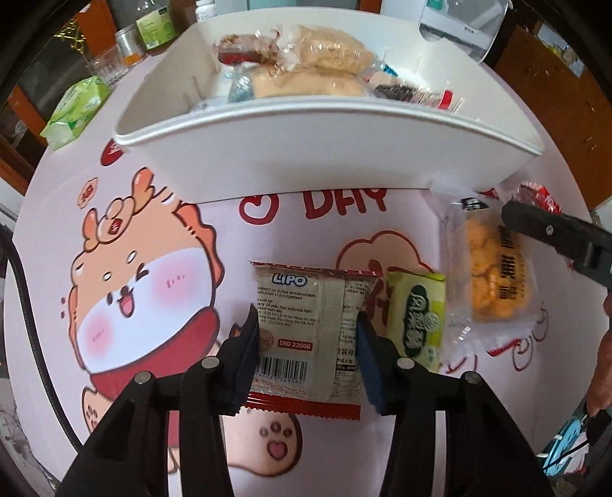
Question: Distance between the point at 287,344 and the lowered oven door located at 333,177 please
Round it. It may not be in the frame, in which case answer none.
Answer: none

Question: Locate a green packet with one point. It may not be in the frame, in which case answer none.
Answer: 417,317

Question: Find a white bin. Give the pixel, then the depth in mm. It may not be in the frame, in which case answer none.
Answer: 325,153, 122mm

